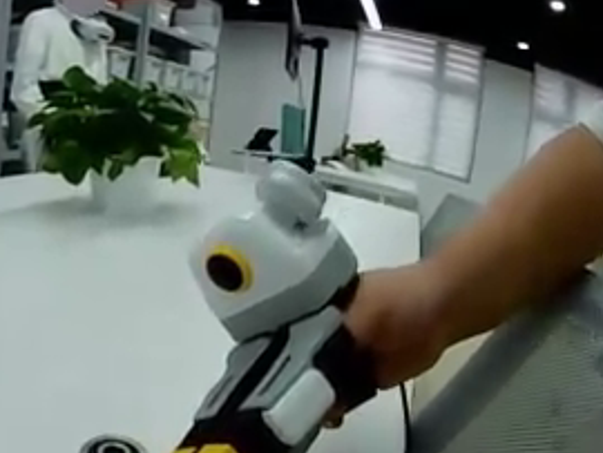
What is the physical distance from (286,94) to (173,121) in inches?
184.48

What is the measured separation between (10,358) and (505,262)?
0.391 metres

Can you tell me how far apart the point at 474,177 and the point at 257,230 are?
18.078 ft

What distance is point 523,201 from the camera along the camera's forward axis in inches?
12.37

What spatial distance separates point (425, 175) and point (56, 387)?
541.5 cm

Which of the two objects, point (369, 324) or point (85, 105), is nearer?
point (369, 324)

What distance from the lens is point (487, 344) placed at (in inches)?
14.80

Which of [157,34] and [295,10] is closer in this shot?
[295,10]

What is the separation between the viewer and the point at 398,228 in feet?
4.576

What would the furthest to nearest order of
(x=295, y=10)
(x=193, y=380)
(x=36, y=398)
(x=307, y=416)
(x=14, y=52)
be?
(x=14, y=52) → (x=295, y=10) → (x=193, y=380) → (x=36, y=398) → (x=307, y=416)

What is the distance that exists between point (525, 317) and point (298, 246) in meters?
0.228

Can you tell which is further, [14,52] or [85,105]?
[14,52]

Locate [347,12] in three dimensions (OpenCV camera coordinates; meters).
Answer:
(0.696, -2.609, 5.371)

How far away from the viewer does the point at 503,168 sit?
5192 mm

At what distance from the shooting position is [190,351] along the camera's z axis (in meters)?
0.416

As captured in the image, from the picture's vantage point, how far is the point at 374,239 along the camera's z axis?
1136 mm

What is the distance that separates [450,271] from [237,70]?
5568 millimetres

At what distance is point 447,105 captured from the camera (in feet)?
17.330

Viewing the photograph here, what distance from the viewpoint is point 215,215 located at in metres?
1.070

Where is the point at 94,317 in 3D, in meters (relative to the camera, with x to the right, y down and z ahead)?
(-0.207, 0.090, 0.437)

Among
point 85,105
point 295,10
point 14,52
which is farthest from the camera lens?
point 14,52

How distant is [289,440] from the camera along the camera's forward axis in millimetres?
187

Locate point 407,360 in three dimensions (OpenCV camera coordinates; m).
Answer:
(0.064, 0.074, 0.265)
